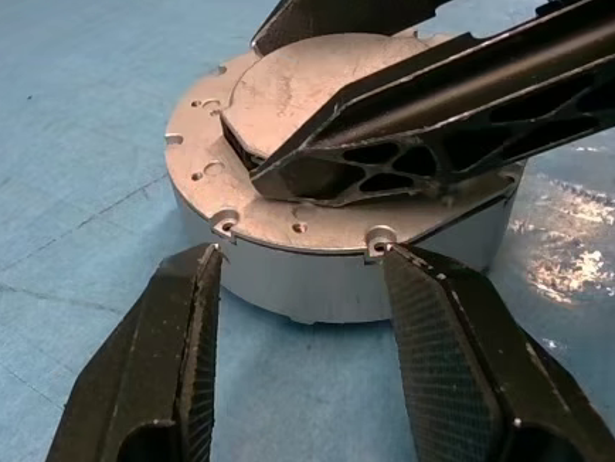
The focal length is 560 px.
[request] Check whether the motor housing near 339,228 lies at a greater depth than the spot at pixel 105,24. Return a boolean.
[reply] false
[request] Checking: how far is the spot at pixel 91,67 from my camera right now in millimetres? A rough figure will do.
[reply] 263 millimeters
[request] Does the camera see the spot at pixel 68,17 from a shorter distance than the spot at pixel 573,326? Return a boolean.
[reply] false
